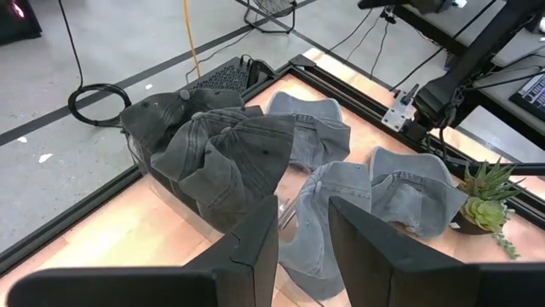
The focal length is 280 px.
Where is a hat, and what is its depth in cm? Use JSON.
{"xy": [237, 176], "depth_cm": 36.1}
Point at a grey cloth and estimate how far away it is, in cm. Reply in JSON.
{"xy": [322, 133], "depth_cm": 60.0}
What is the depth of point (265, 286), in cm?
7.1
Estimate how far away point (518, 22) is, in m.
0.463
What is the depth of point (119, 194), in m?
0.463
